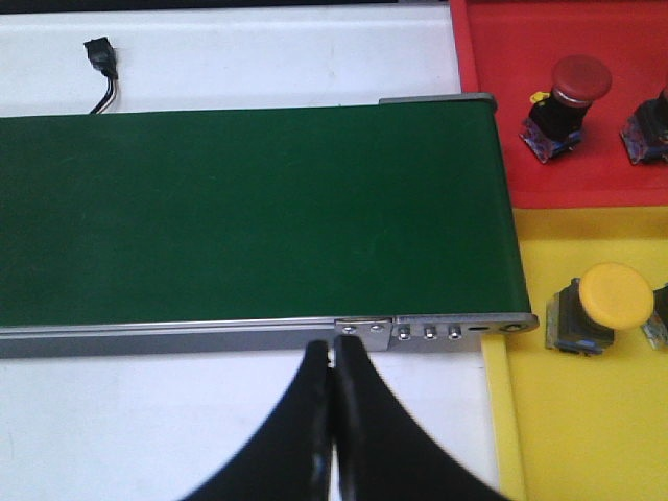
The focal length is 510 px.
Check which of the red tray at x=501, y=63 and the yellow button at x=604, y=305 is farther from the camera.
(A) the red tray
(B) the yellow button
A
Check which of the spot at x=410, y=49 and the red button at x=569, y=93 is farther from the camera.
(A) the red button at x=569, y=93
(B) the spot at x=410, y=49
B
Check which of the spot at x=565, y=418 and the spot at x=611, y=29 is farther from the camera.
(A) the spot at x=611, y=29
(B) the spot at x=565, y=418
A
Distance of the yellow tray at x=543, y=439 from the lens?
(A) 319mm
(B) 1101mm
(C) 593mm
A
